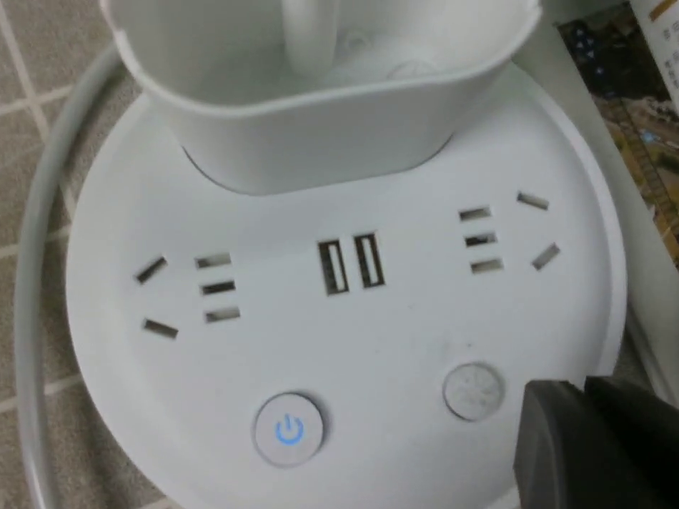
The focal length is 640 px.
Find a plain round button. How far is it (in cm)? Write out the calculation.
Position in the image: (474, 390)
Endpoints: (442, 392), (504, 392)
Size in the image = 504 - 442 = 62 px
Actual size ~ 1.4 cm
Distance = focal length * actual size / size in the image = 640 * 1.4 / 62 = 14.5 cm
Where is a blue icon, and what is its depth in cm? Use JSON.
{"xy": [290, 430], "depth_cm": 14.1}
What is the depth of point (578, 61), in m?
0.183
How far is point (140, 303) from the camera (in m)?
0.146
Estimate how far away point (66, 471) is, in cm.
16.8
